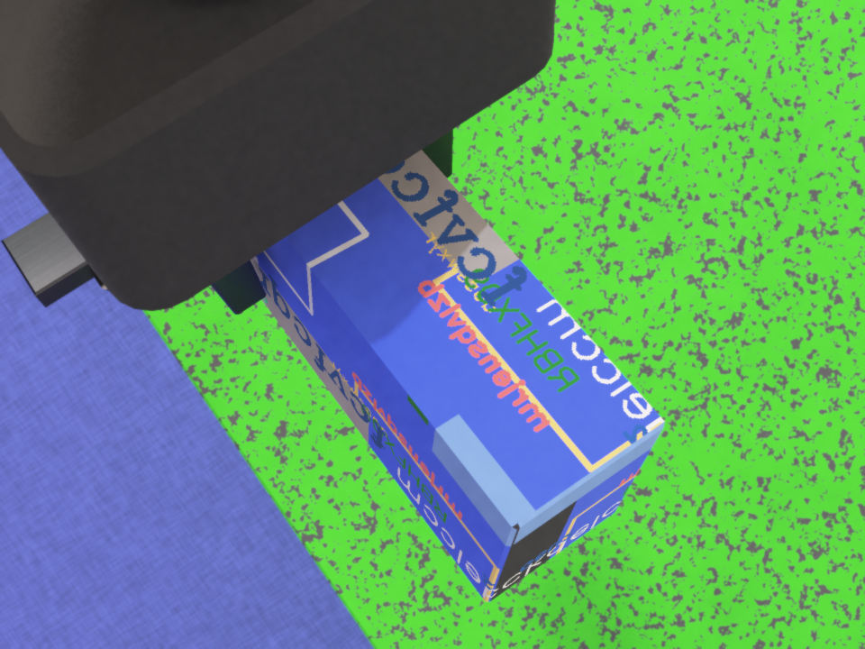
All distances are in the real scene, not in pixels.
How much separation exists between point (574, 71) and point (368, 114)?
16.06 inches

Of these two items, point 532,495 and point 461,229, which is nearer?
point 532,495

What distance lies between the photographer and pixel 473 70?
201mm

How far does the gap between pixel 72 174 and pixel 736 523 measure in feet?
1.65

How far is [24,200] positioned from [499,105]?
89.1cm

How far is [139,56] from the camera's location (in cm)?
16.3

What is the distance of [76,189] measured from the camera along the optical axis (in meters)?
0.16

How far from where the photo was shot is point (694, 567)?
1.934ft

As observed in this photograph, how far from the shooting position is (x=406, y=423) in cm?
22.5

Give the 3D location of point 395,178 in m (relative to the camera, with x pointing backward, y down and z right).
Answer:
(-0.242, -0.034, -0.009)

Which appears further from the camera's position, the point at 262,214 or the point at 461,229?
the point at 461,229

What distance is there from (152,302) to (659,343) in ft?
1.40

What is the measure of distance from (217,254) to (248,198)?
14 mm

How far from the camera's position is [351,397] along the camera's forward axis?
25.2 cm

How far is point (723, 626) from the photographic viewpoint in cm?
59.1

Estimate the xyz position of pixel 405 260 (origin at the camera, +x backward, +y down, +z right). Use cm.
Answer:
(-23.1, -1.4, -0.6)

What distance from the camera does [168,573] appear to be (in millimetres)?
1312

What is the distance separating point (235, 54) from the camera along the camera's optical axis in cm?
16.2

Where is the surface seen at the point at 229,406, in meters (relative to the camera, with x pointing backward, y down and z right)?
(-0.584, 0.045, -0.113)

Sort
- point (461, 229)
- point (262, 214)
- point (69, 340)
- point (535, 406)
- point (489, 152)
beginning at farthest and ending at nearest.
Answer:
1. point (69, 340)
2. point (489, 152)
3. point (461, 229)
4. point (535, 406)
5. point (262, 214)

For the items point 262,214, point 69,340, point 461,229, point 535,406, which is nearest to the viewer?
point 262,214

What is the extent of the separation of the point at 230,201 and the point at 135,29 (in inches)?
1.31

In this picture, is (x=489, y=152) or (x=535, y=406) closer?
(x=535, y=406)
